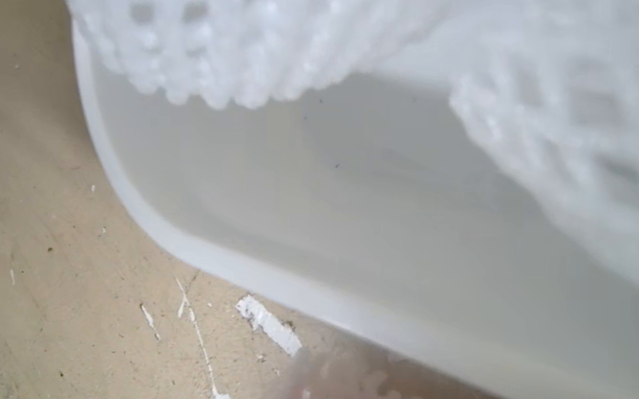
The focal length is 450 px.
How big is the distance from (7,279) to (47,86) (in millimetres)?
117

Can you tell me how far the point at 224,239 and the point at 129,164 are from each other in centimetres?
3.1

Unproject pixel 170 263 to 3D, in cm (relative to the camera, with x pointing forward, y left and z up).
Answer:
(19.3, 6.4, -2.6)

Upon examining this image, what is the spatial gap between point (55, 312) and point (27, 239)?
4.6 centimetres

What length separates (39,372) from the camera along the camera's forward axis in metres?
0.259

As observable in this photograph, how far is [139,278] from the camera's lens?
0.205 meters

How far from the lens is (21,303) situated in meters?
0.270

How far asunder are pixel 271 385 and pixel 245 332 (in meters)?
0.021

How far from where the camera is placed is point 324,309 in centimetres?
6.9

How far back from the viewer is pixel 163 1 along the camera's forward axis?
62 millimetres

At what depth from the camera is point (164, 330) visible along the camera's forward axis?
7.67 inches

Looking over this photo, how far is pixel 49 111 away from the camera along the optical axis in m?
0.248

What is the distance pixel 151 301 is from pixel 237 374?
5.7cm

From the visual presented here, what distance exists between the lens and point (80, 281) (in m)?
0.233

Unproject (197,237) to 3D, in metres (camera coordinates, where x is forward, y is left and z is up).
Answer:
(0.087, 0.023, -0.007)

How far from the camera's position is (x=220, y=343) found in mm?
175

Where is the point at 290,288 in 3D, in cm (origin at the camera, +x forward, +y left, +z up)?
(7.4, 0.5, -1.4)

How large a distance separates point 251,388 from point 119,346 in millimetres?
86
